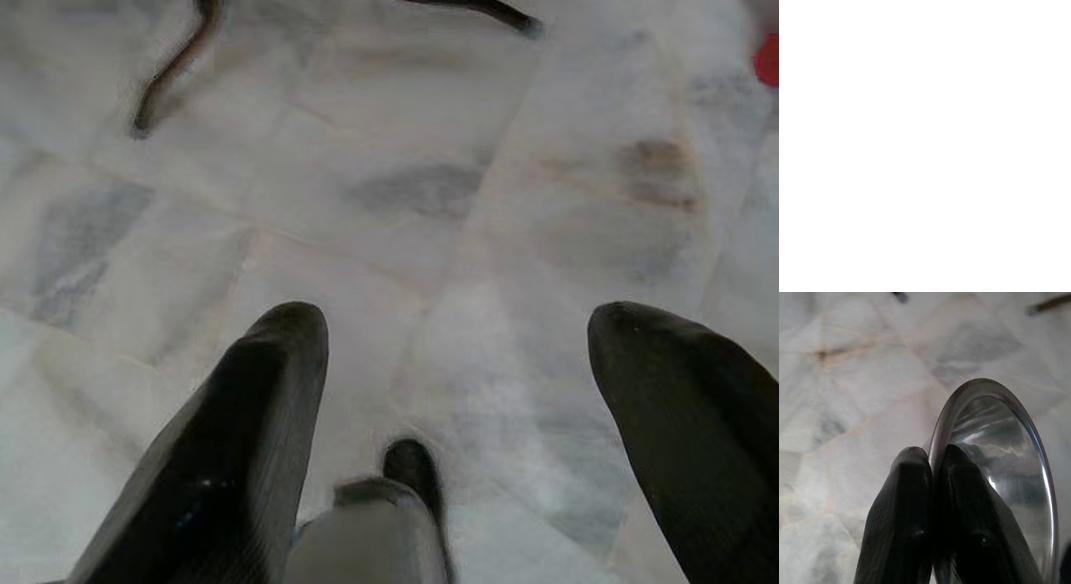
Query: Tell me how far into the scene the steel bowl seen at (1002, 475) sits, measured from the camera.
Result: 16.9 cm
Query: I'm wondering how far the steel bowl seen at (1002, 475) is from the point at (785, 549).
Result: 75.3 cm
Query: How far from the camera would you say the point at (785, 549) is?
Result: 69.3 cm
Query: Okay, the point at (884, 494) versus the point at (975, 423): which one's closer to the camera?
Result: the point at (884, 494)
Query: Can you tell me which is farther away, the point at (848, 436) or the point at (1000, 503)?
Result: the point at (848, 436)
